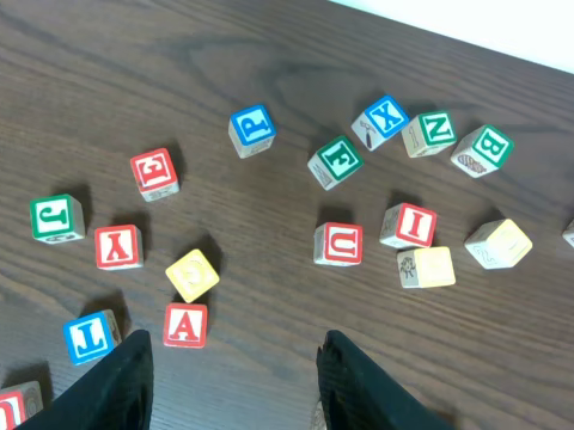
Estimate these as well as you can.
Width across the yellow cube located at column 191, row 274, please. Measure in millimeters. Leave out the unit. 29
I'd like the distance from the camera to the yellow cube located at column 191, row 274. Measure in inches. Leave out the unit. 11
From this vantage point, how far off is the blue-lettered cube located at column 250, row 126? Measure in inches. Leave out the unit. 12
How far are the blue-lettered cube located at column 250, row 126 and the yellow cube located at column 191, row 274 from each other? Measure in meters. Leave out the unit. 0.13
